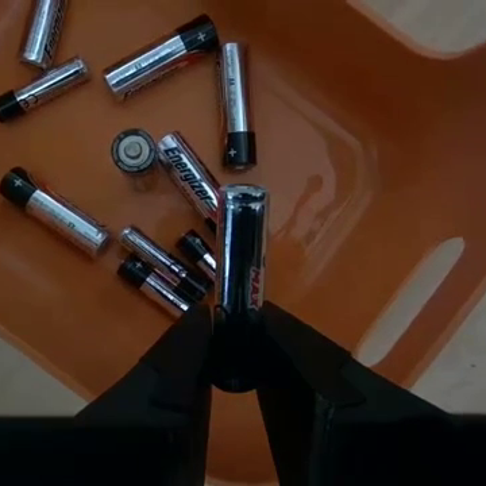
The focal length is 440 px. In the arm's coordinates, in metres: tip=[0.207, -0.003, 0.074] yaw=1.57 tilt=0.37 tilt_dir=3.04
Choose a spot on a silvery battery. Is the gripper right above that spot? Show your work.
Silvery battery: at (189, 174)
Spot straight below the gripper: (225, 323)
Offset right in the image: about -0.006 m
Offset up in the image: about 0.049 m
Image right, in the arm's axes = (cos(yaw), sin(yaw)) = (cos(1.57), sin(1.57)) = (0.001, 1.000)
Image up, in the arm's axes = (-sin(yaw), cos(yaw)) = (-1.000, 0.001)
Move = offset right * image right + offset up * image up = -0.006 * (0.001, 1.000) + 0.049 * (-1.000, 0.001) = (-0.049, -0.006) m
Target = tip + move = (0.207, -0.003) + (-0.049, -0.006) = (0.158, -0.009) m
Distance to move = sqrt((-0.049)^2 + (-0.006)^2) = 0.049 m
Lined up (within 0.02 m)? 0.049 >= 0.02, so no
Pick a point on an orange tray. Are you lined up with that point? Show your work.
Orange tray: at (417, 139)
Spot straight below the gripper: (225, 323)
Offset right in the image: about 0.077 m
Offset up in the image: about 0.059 m
Image right, in the arm's axes = (cos(yaw), sin(yaw)) = (cos(1.57), sin(1.57)) = (0.001, 1.000)
Image up, in the arm's axes = (-sin(yaw), cos(yaw)) = (-1.000, 0.001)
Move = offset right * image right + offset up * image up = 0.077 * (0.001, 1.000) + 0.059 * (-1.000, 0.001) = (-0.059, 0.077) m
Target = tip + move = (0.207, -0.003) + (-0.059, 0.077) = (0.148, 0.074) m
Distance to move = sqrt((-0.059)^2 + 0.077^2) = 0.097 m
Lined up (within 0.02 m)? 0.097 >= 0.02, so no
